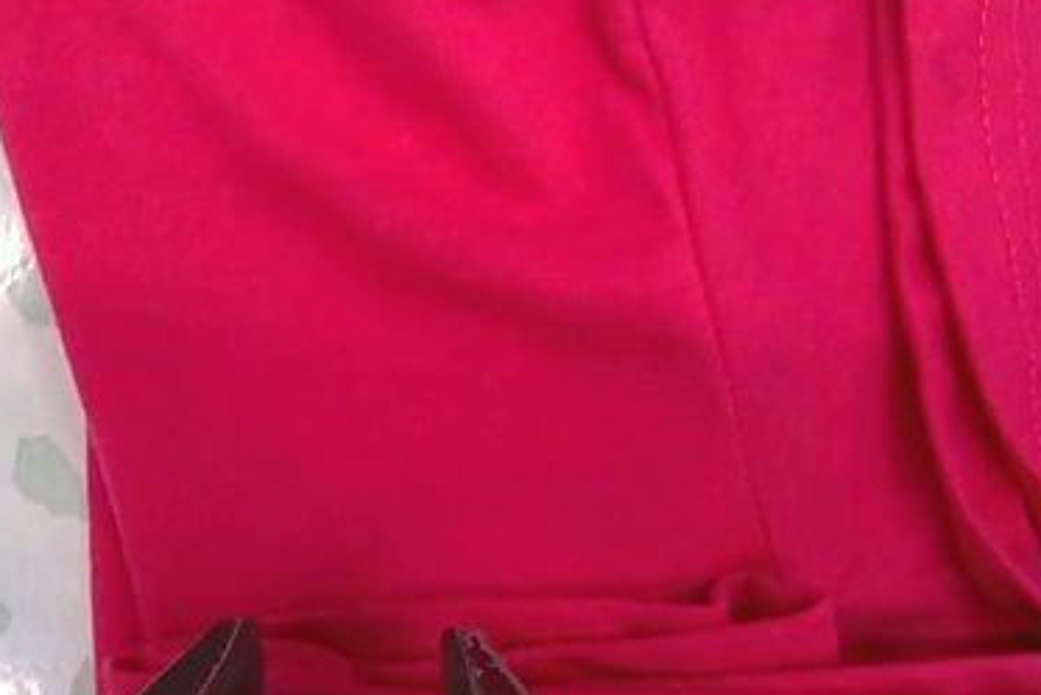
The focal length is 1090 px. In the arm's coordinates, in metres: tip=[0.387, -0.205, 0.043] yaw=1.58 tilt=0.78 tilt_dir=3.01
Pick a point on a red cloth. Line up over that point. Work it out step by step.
Red cloth: at (665, 238)
Where the gripper would land: (334, 618)
Gap right in the picture: about 0.050 m
Gap up in the picture: about 0.059 m
Picture right, in the arm's axes = (cos(yaw), sin(yaw)) = (cos(1.58), sin(1.58)) = (-0.009, 1.000)
Picture up, in the arm's axes = (-sin(yaw), cos(yaw)) = (-1.000, -0.009)
Move = gap right * picture right + gap up * picture up = 0.050 * (-0.009, 1.000) + 0.059 * (-1.000, -0.009) = (-0.059, 0.049) m
New position = tip + move = (0.387, -0.205) + (-0.059, 0.049) = (0.328, -0.156) m
Length of the move = sqrt((-0.059)^2 + 0.049^2) = 0.077 m
Lined up before the move (within 0.02 m)? 0.077 >= 0.02, so no
